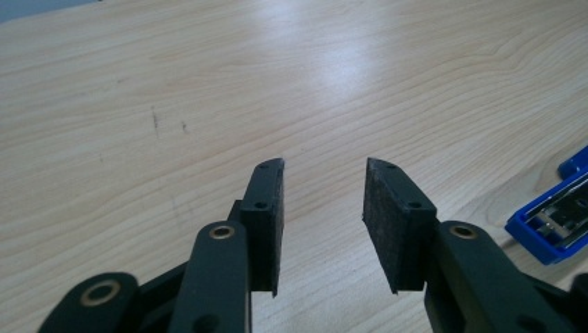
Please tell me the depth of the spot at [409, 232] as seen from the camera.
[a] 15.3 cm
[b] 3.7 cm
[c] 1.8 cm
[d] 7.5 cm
[d] 7.5 cm
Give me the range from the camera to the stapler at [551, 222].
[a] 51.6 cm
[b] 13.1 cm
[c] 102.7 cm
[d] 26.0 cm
[b] 13.1 cm
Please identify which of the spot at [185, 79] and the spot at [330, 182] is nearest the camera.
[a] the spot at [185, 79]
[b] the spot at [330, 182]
[b] the spot at [330, 182]
